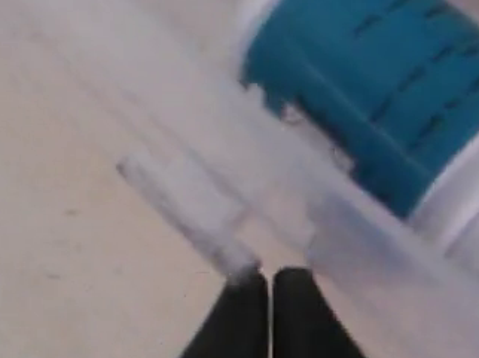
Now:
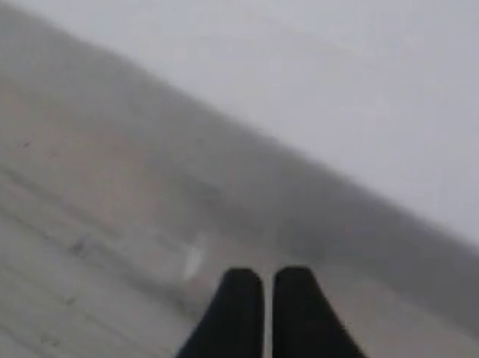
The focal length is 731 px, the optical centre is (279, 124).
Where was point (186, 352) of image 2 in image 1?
on the gripper
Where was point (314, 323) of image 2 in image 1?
on the gripper
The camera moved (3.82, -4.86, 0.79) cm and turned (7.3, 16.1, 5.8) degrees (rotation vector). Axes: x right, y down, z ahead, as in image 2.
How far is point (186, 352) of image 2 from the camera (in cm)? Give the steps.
In image 1: it moves with the camera, so can't triangulate
Depth by eye ≈ 8.9 cm
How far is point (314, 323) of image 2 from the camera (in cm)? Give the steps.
In image 1: it moves with the camera, so can't triangulate
Depth by eye ≈ 9.6 cm
